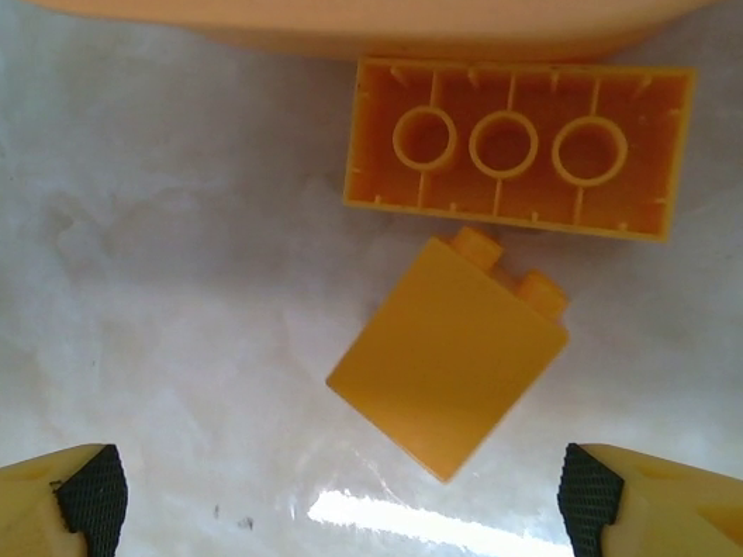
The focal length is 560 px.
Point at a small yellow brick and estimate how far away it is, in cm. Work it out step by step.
Pixel: (449, 353)
Edges: (391, 293), (517, 399)
Size in pixels = √((517 - 391)² + (399 - 293)²) = 165 px
Real size ≈ 3.1 cm
Distance from the camera = focal length × real size / size in pixels = 560 × 3.1 / 165 = 10.5 cm
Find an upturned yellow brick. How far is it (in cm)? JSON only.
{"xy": [519, 148], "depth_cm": 11.6}
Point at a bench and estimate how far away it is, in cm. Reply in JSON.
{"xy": [102, 272], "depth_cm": 17.1}
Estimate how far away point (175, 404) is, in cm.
16.5
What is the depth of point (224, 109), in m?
0.153
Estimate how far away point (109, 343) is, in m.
0.172
